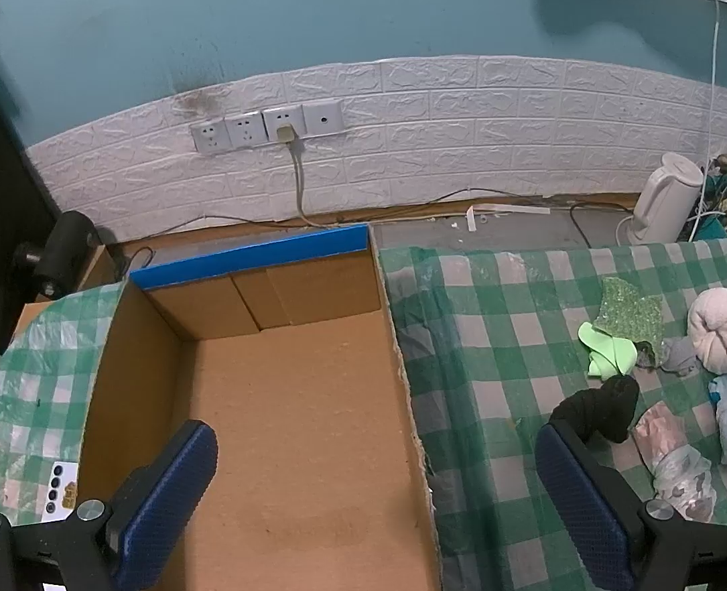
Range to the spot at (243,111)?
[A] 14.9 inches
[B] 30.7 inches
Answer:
B
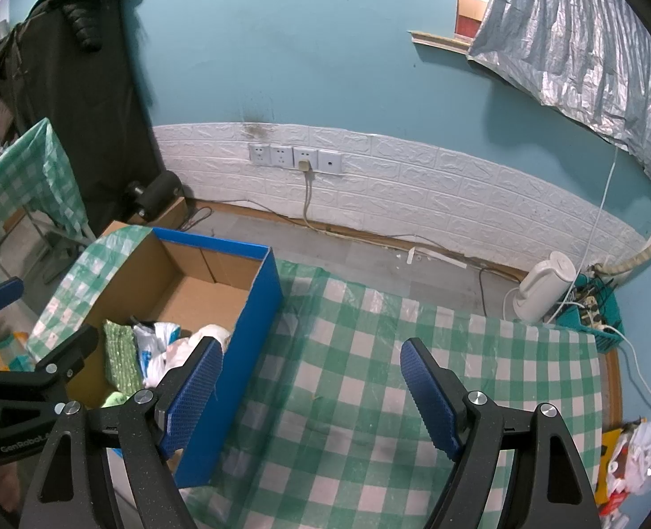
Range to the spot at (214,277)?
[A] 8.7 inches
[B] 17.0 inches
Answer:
B
